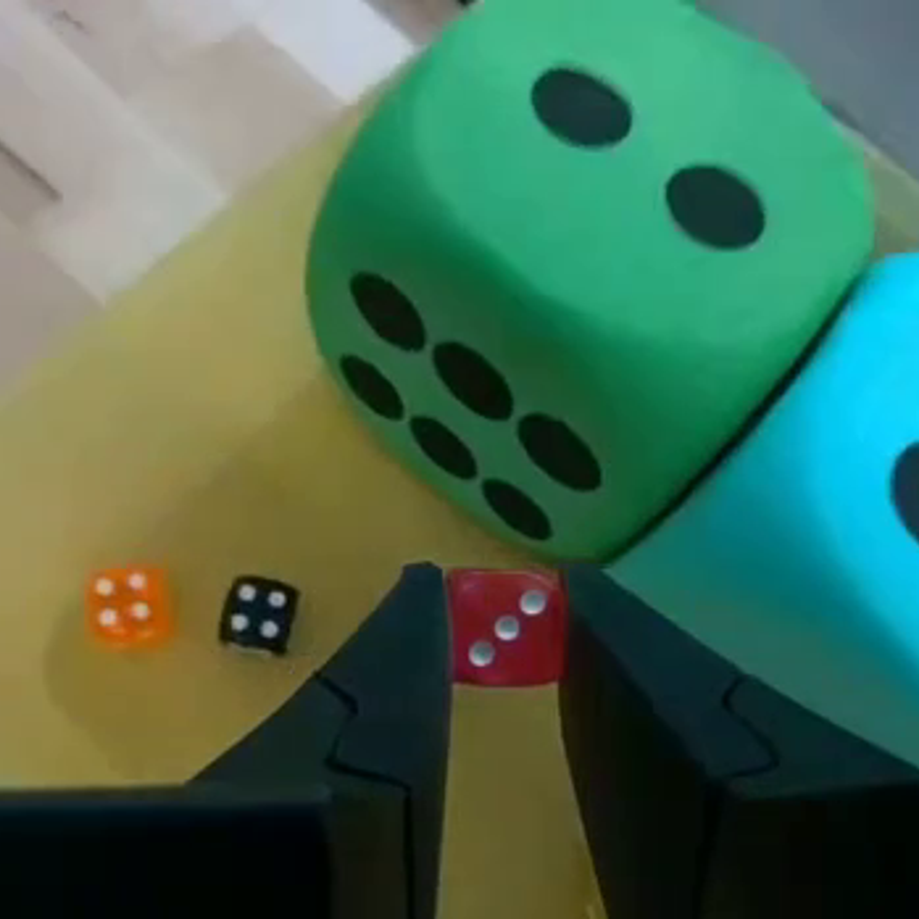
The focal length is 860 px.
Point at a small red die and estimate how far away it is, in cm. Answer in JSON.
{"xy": [504, 601], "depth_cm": 10.2}
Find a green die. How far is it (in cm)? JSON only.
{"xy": [596, 225], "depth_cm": 13.0}
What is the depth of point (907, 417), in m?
0.126
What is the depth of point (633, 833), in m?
0.076
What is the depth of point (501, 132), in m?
0.134
